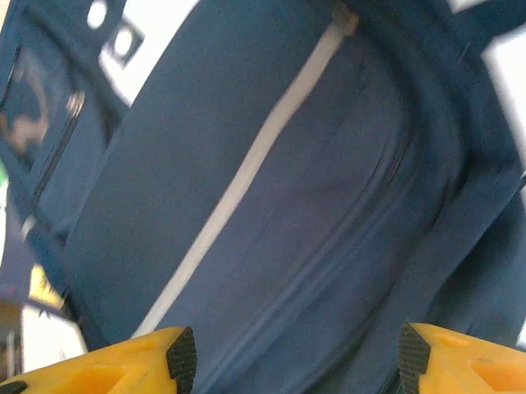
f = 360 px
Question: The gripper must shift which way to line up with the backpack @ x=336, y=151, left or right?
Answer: right

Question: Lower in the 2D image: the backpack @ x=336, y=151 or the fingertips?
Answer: the fingertips

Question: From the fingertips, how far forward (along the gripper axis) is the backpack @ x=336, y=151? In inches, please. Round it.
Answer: 5

